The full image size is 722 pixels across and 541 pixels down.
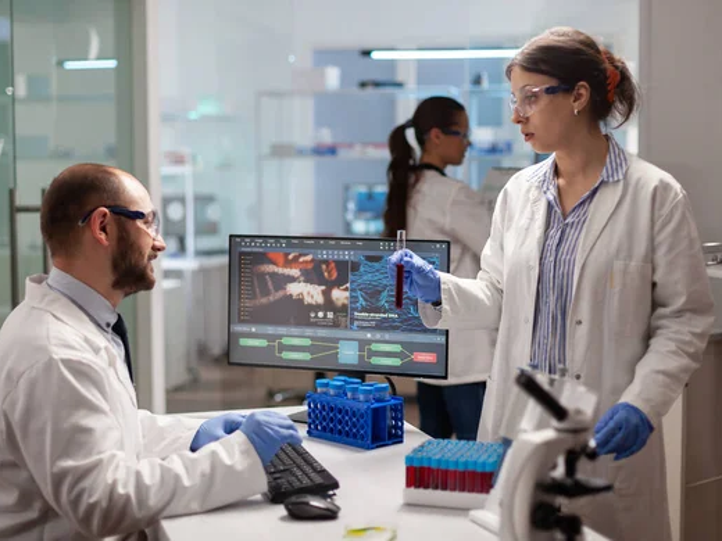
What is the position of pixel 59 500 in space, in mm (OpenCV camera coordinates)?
(-501, 381, 1543)

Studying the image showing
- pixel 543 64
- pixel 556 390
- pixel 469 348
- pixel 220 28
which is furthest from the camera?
pixel 220 28

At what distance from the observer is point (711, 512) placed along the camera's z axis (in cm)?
331

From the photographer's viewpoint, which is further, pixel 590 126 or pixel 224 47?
pixel 224 47

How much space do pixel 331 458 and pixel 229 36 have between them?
14.4ft

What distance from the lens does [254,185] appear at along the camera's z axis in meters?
6.48

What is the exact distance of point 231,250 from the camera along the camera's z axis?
2.36 metres

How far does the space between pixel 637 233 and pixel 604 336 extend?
23cm

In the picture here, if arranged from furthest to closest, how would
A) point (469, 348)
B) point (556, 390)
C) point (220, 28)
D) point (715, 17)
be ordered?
point (220, 28)
point (715, 17)
point (469, 348)
point (556, 390)

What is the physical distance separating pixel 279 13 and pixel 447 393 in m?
3.81

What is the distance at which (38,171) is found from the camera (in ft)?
10.6

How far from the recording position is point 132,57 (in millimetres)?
3798

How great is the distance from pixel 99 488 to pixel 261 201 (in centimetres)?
500

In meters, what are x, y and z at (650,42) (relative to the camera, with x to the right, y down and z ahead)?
(1.25, -0.99, 4.01)

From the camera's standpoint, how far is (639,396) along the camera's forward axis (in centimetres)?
181

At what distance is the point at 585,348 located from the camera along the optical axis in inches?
76.4

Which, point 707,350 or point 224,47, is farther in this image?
point 224,47

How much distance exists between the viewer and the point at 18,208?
309 cm

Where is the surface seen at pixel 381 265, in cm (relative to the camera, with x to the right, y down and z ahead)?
(5, -1, 225)

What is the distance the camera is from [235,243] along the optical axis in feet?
7.71

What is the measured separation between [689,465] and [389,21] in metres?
5.58

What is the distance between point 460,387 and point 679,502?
0.84 meters

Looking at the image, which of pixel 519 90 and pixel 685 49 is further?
pixel 685 49
